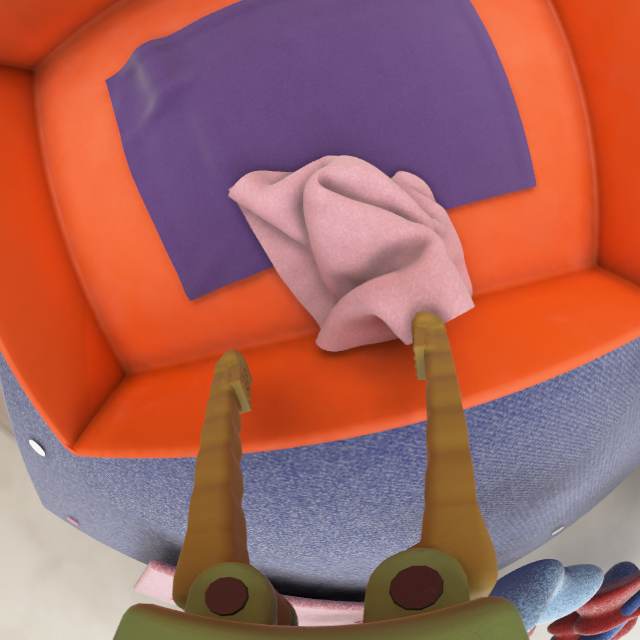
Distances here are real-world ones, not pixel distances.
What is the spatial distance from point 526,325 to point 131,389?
0.386 m

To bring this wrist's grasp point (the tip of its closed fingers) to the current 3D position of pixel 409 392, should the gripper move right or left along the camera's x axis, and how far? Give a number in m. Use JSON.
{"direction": "right", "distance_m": 0.052}

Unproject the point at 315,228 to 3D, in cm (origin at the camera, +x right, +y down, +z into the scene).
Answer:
(-0.3, -6.1, 19.2)

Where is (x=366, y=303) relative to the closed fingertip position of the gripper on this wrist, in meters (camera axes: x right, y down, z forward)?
(0.024, -0.028, 0.011)

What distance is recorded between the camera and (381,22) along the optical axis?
0.518 ft

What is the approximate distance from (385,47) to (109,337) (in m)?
0.406

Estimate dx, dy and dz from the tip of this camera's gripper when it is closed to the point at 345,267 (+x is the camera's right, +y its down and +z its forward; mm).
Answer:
(13, -54, 34)

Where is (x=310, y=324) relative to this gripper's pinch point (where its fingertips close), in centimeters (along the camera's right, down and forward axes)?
(-1.4, -1.3, 11.1)

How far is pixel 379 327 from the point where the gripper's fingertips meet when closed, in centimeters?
6.9

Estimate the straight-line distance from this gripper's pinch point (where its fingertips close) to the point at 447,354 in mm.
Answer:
74

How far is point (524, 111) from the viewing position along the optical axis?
0.616 ft

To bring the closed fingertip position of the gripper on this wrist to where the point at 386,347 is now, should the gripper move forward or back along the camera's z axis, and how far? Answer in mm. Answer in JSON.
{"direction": "forward", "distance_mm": 61}

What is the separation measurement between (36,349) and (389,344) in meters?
0.320

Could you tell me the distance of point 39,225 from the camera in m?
0.197

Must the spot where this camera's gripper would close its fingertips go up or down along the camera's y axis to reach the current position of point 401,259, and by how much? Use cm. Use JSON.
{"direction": "up", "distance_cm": 5.9}

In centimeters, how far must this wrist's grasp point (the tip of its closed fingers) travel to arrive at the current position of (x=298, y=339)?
11.4

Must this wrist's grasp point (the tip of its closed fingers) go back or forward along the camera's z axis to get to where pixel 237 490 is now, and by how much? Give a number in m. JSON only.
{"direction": "back", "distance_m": 0.092}

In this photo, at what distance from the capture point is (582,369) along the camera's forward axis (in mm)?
331

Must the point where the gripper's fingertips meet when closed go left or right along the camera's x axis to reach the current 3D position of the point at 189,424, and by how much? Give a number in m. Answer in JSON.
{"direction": "left", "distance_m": 0.105}

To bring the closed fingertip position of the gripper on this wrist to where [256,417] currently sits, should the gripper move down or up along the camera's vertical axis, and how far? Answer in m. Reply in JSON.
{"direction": "down", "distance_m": 0.050}
